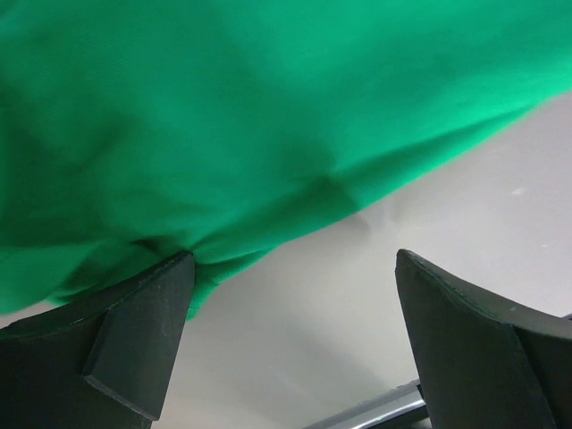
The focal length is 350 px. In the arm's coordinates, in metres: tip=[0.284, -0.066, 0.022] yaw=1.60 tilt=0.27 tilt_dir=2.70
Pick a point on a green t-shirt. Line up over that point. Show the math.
Green t-shirt: pixel (213, 129)
Spot straight below the gripper: (290, 243)
Error right in the picture ≈ -0.024 m
Error up in the picture ≈ 0.062 m
Picture right, in the arm's axes = (cos(yaw), sin(yaw)) = (cos(1.60), sin(1.60)) = (-0.029, 1.000)
Picture up, in the arm's axes = (-sin(yaw), cos(yaw)) = (-1.000, -0.029)
Move = error right × picture right + error up × picture up = -0.024 × (-0.029, 1.000) + 0.062 × (-1.000, -0.029) = (-0.061, -0.026) m
Target = tip + move = (0.284, -0.066) + (-0.061, -0.026) = (0.223, -0.092) m
Length of the move = √((-0.061)² + (-0.026)²) = 0.066 m
Already lined up (within 0.02 m)? 0.066 ≥ 0.02, so no
